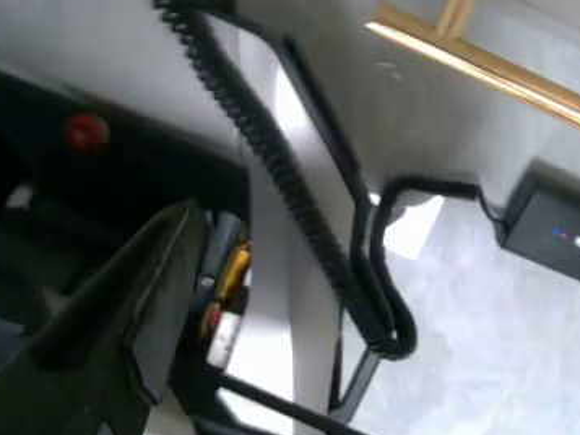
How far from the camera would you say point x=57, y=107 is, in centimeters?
45.7 centimetres.
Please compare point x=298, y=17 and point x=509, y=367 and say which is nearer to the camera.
Point x=298, y=17.
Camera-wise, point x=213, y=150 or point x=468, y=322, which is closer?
Point x=213, y=150.
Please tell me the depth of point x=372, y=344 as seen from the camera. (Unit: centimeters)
49.3 centimetres.
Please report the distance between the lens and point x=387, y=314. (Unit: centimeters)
50.0 centimetres.
